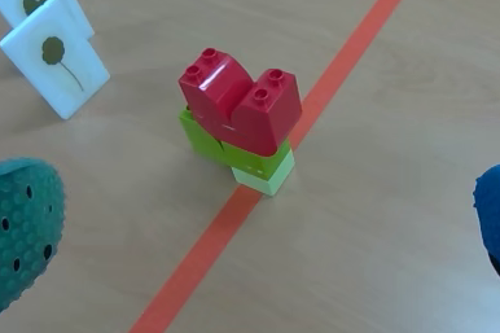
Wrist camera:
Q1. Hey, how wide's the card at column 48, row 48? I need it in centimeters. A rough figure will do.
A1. 6

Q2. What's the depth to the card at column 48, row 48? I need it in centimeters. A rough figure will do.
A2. 39

